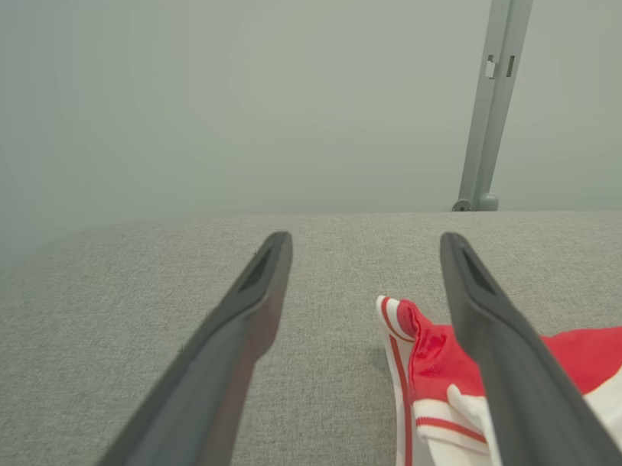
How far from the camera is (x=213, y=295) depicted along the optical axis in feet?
0.964

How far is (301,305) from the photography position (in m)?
0.274

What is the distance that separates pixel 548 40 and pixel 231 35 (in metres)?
0.513

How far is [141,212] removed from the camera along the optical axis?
29.50 inches

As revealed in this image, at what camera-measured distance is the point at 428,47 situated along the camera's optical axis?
568 mm

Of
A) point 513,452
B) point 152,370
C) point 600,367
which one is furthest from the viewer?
point 152,370

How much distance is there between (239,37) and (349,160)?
266 mm

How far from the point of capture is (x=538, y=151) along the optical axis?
0.654 meters

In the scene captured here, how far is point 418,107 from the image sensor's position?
2.024 ft

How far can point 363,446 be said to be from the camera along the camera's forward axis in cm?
18.6

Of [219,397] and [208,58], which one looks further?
[208,58]

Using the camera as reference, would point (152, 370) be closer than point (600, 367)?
No

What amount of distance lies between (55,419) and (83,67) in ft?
1.916

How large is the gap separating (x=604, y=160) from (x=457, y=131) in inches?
12.29

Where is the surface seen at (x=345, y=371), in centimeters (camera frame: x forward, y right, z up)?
(22.4, 2.1, -8.3)

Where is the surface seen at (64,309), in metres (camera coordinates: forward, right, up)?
(0.298, -0.184, -0.058)

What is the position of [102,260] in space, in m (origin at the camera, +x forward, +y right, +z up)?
(0.354, -0.185, -0.025)

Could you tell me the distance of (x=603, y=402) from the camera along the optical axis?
0.159 meters

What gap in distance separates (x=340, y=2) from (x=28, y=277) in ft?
1.713

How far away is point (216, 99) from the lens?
2.073 feet

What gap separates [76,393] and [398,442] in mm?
186

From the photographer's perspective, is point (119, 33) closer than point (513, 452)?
No

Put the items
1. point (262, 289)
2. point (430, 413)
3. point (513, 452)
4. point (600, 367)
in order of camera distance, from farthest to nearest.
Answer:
point (600, 367) → point (430, 413) → point (262, 289) → point (513, 452)
